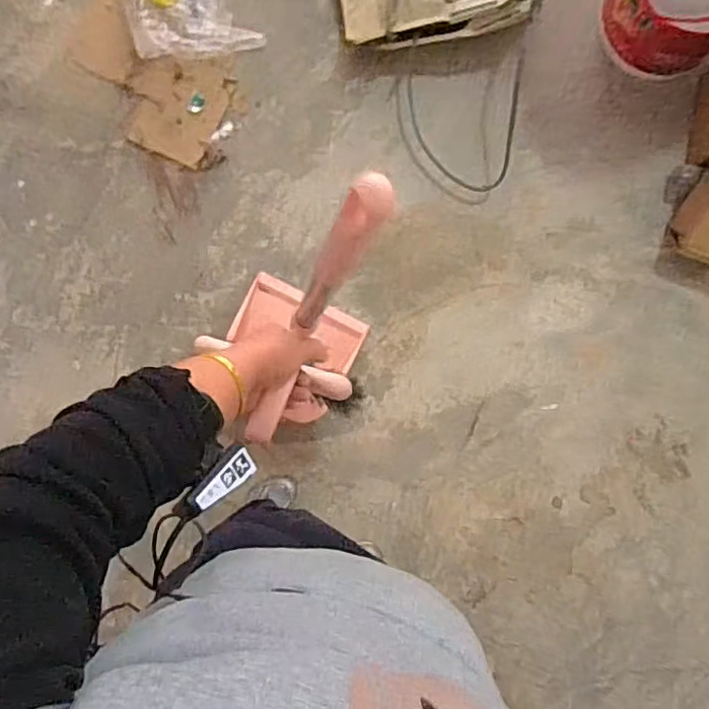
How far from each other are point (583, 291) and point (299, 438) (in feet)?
2.21

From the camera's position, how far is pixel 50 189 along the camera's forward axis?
1226 millimetres

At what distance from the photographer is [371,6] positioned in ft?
4.31

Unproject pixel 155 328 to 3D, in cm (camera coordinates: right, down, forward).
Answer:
(-40.7, -4.7, 121.6)

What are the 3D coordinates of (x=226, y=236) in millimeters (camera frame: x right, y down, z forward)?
(-268, -230, 1266)

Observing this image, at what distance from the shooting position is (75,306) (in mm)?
1204

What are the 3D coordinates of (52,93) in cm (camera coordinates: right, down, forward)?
(-61.0, -51.1, 123.8)

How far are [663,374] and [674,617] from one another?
50.7cm

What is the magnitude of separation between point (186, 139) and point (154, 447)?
103.7 cm

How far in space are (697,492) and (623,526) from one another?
0.16 meters

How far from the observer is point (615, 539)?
129.4 centimetres

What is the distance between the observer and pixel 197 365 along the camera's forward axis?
0.46 metres

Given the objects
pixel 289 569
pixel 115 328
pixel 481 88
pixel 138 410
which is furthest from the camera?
pixel 481 88

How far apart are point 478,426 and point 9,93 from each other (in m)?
1.16

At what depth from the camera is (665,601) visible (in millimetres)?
1304

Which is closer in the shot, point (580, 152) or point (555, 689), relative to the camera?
point (555, 689)

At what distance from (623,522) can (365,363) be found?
0.62m

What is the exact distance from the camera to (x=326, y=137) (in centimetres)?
130.1

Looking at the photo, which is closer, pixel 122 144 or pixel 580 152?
pixel 122 144

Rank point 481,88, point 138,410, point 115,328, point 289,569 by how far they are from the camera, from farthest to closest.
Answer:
point 481,88
point 115,328
point 289,569
point 138,410

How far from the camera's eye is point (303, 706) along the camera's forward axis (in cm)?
18.6

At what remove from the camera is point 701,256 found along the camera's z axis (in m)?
1.31

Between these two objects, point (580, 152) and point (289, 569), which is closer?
point (289, 569)
